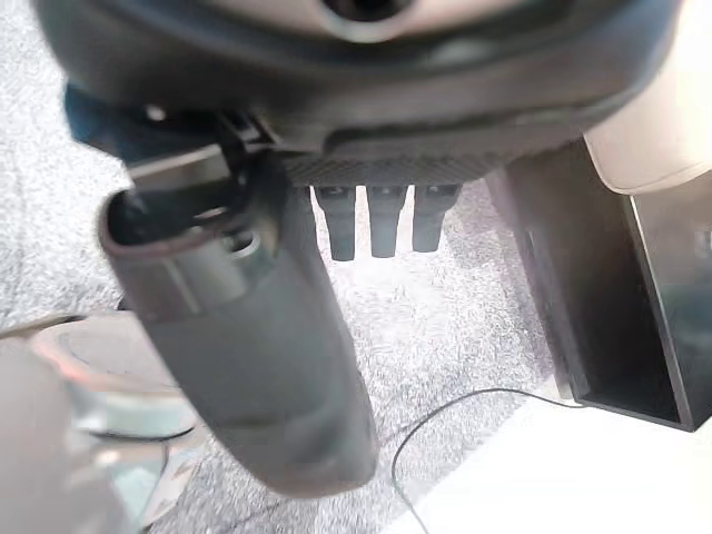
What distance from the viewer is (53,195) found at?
0.404 metres

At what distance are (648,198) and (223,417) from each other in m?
0.586

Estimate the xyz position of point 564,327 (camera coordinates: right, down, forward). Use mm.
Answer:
(397, 95, 642)

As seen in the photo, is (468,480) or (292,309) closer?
(292,309)

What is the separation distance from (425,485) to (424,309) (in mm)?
287

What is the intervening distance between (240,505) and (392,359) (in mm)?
293

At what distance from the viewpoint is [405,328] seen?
0.563m

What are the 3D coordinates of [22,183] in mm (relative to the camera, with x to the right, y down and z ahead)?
(-398, -113, 393)

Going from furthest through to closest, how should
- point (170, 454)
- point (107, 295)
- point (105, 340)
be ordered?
point (107, 295) → point (105, 340) → point (170, 454)

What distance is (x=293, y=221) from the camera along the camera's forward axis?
64 millimetres

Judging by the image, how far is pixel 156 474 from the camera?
0.125 m

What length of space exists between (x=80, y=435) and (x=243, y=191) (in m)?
0.118

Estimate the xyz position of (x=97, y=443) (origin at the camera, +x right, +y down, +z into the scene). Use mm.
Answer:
(-91, 58, 116)

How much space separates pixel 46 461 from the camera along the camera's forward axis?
0.101m

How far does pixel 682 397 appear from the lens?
464mm

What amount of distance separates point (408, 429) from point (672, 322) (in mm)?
405

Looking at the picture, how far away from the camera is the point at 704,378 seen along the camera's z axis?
0.474 m

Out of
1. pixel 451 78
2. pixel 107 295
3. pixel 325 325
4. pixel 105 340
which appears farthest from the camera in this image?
pixel 107 295

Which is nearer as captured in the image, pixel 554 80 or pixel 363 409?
pixel 554 80

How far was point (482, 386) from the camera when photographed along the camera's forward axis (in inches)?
23.79

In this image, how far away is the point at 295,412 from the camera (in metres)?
0.071

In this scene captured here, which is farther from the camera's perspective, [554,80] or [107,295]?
[107,295]

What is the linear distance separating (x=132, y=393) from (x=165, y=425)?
1.8 cm
